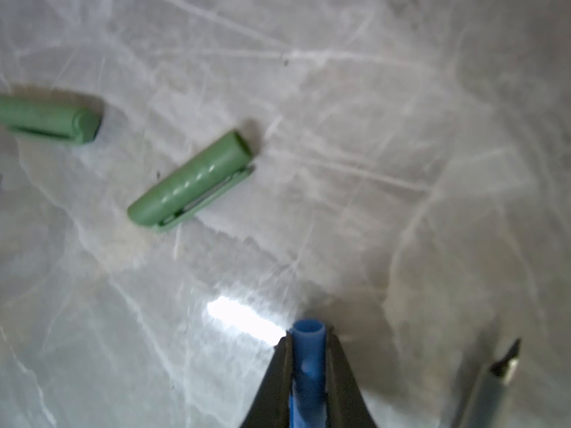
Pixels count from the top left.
The camera is separated from the grey table at (445, 148) by 8.1 cm.
Out of pixel (223, 244) and the blue cap at (308, 363), closest to the camera is the blue cap at (308, 363).
Looking at pixel (87, 311) and pixel (334, 160), the camera sits closer to pixel (334, 160).
By my estimate, pixel (77, 215) is 13.0 cm from the camera.
Pixel (489, 310) has a depth from the camera of 8.1 cm.
Pixel (235, 138) lies at roughly 9.1 cm from the camera.
